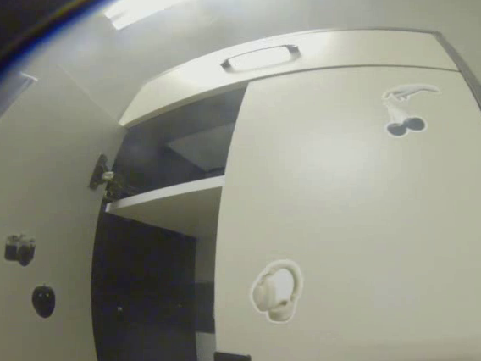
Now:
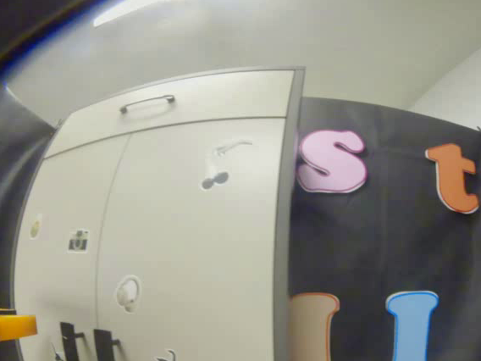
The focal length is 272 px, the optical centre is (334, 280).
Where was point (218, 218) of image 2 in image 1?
[429, 175]
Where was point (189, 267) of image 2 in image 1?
[393, 245]
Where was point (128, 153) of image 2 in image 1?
[249, 101]
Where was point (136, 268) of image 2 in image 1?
[293, 248]
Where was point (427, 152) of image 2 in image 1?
out of view
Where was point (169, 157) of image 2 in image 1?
[322, 100]
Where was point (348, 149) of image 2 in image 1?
hidden
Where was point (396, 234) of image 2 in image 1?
out of view
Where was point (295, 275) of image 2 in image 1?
hidden
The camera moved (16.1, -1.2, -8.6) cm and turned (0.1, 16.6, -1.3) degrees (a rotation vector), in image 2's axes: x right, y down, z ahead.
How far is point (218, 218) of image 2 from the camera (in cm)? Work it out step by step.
Same point in image 1: (429, 175)
Lens distortion: too large to triangulate
Depth: about 30.4 cm
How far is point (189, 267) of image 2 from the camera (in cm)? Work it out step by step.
Same point in image 1: (393, 245)
Lens distortion: too large to triangulate
Depth: about 29.5 cm
